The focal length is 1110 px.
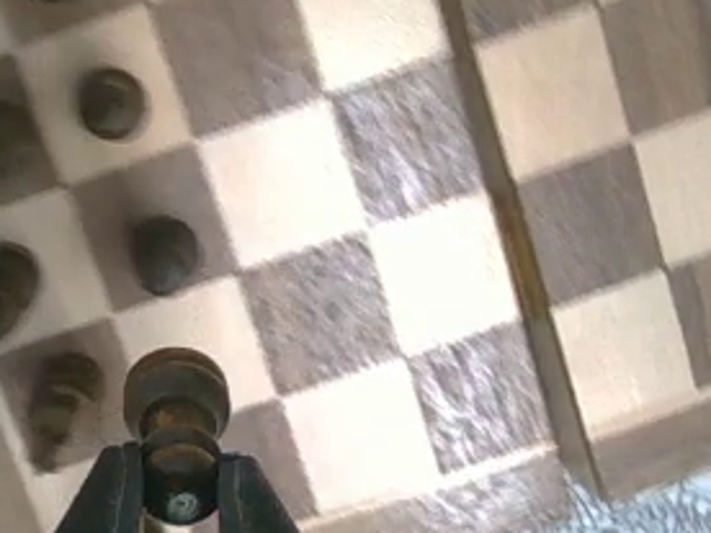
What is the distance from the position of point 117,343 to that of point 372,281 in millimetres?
59

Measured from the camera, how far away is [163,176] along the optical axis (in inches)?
9.44

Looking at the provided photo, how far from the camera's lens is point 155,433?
0.147 meters

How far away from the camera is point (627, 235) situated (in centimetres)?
25.9

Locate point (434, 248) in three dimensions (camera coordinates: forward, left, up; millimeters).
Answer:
(252, -16, 4)

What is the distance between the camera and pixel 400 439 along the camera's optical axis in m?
0.259

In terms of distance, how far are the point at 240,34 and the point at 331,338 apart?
0.070 m

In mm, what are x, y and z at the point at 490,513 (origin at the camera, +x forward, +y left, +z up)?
(266, -31, -59)

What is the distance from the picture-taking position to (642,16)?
251 mm

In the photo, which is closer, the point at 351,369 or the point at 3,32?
the point at 3,32

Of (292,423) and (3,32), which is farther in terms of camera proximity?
(292,423)

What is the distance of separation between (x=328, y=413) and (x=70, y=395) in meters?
0.064

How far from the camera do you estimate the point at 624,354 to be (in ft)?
0.867

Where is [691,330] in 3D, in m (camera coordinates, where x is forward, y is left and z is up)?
(0.266, -0.076, -0.015)

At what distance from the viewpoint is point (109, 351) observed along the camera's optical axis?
0.245 m

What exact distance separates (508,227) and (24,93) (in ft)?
0.361

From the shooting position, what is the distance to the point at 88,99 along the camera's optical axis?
0.211 metres

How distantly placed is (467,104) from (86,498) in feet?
0.501

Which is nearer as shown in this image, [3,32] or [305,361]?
[3,32]

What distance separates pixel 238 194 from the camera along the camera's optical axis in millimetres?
243

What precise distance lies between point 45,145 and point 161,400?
99 mm
